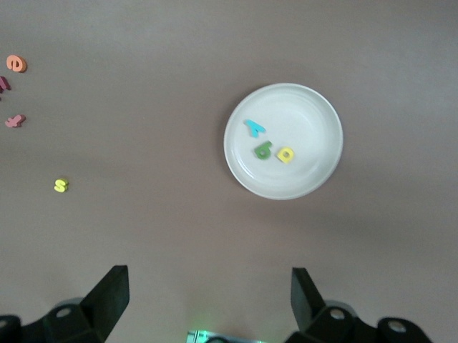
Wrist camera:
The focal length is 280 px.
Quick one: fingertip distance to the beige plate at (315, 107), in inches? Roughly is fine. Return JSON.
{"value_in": 15}
